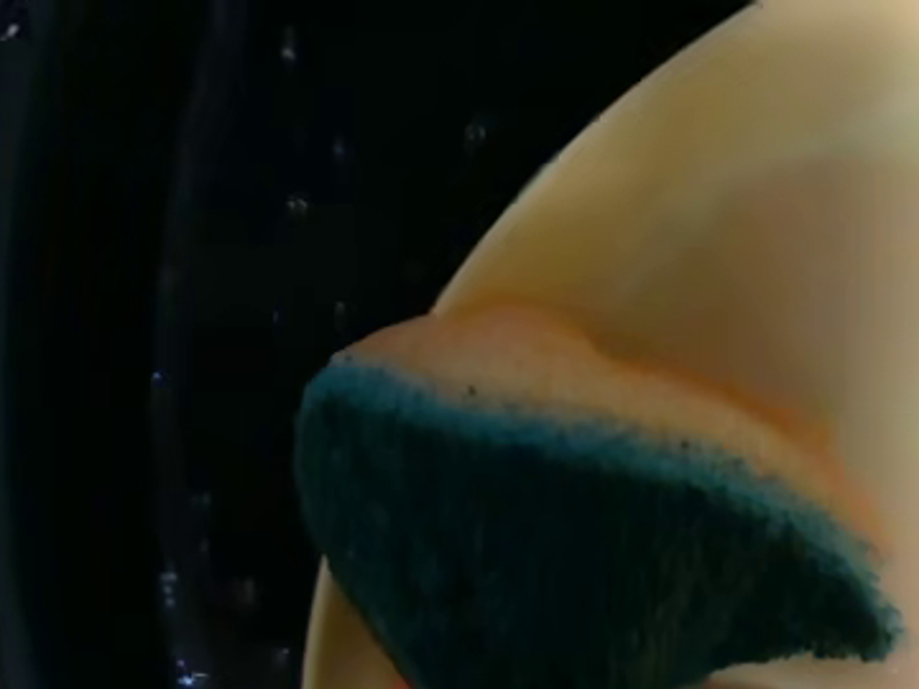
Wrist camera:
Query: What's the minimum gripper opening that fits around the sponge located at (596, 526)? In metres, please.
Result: Looks like 0.051m.
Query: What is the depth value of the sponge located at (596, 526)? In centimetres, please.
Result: That's 8.1cm.
